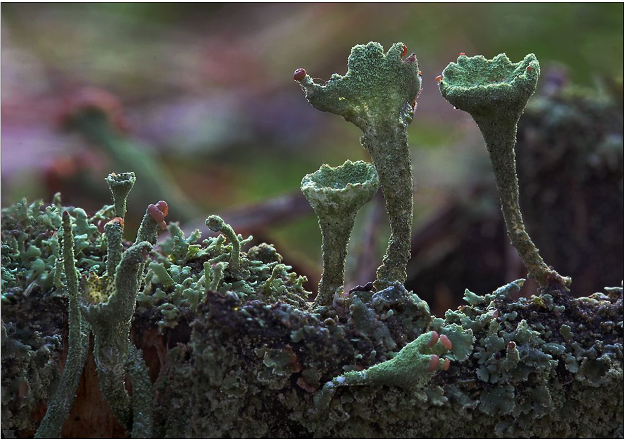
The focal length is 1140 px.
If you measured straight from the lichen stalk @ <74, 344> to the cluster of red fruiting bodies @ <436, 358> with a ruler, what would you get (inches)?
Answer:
Somewhere around 1.2 in.
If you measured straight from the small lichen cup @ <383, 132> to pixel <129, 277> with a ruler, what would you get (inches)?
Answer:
Somewhere around 1.0 in.
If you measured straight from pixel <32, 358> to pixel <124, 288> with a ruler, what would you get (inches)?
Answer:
Somewhere around 0.5 in.
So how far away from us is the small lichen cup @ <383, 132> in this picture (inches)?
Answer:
3.8 in or so.
